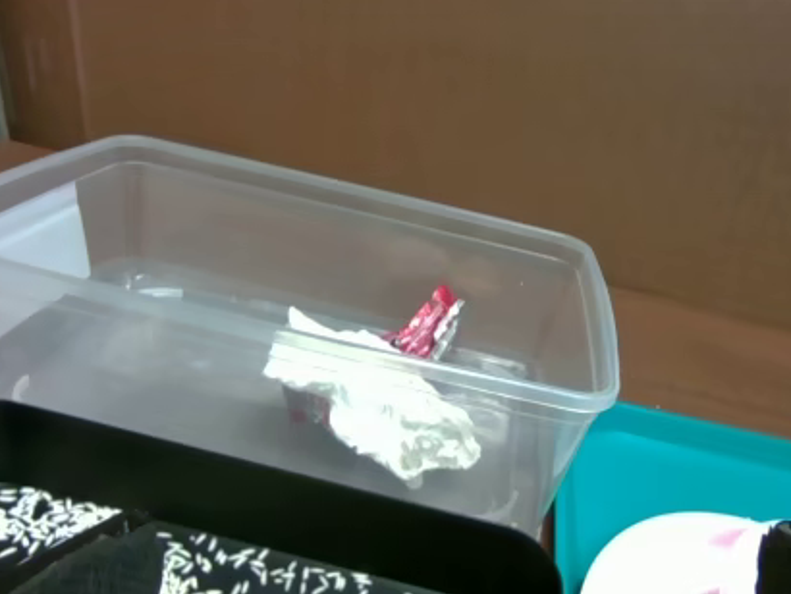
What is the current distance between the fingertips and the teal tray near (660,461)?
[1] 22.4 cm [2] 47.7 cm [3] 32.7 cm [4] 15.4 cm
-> [3] 32.7 cm
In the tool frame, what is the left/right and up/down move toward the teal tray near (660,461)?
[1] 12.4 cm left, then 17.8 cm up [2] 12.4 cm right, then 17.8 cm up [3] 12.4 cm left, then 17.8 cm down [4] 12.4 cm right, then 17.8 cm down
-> [4] 12.4 cm right, then 17.8 cm down
